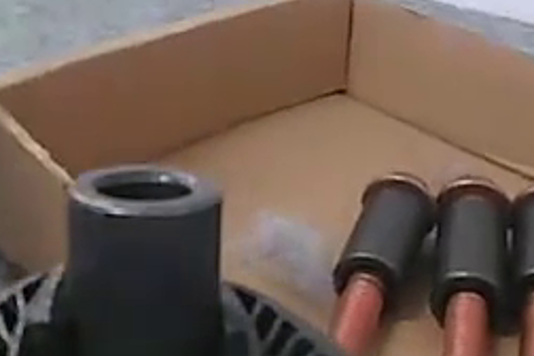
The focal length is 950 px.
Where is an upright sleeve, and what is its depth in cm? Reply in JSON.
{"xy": [140, 261], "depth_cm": 10.8}
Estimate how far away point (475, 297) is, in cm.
22.2
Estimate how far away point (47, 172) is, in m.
0.205
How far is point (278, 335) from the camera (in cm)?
10.8
